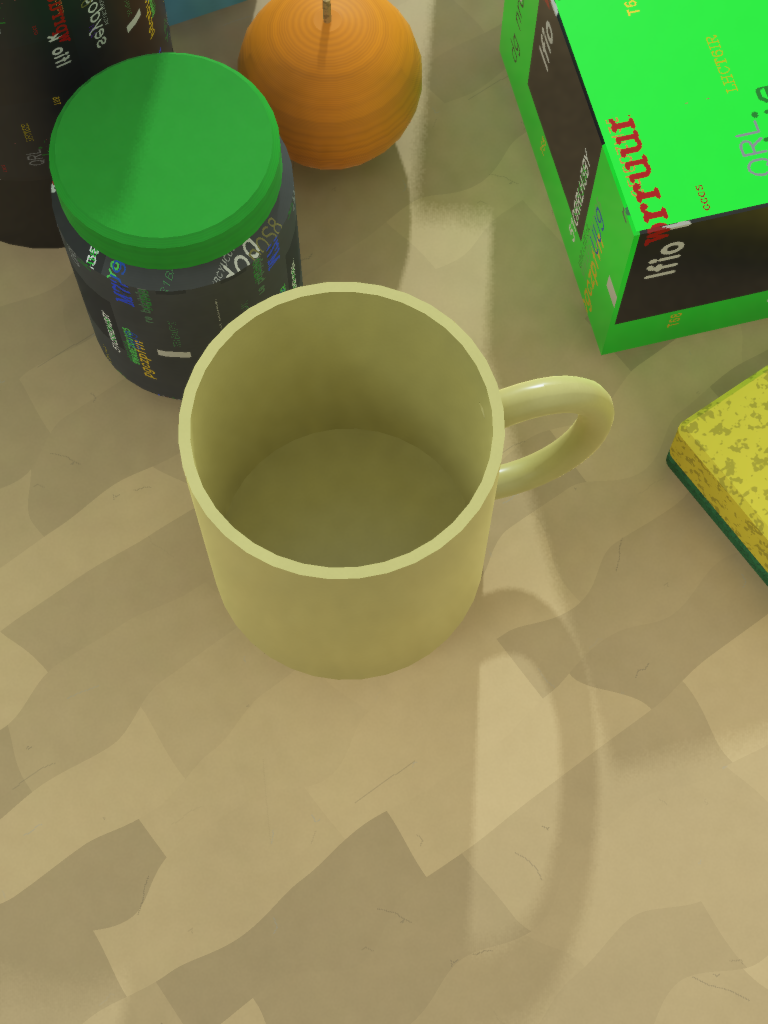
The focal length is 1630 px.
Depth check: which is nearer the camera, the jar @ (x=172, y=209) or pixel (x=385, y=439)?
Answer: The jar @ (x=172, y=209)
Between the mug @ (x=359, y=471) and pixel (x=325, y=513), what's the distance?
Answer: 1.7 cm
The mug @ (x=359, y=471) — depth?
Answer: 50.1 cm
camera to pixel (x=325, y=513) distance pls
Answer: 49.5 cm
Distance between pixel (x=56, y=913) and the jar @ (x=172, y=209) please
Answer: 19.7 cm
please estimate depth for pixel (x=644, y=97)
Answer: 46.7 cm
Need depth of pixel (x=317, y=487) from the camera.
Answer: 49.9 cm
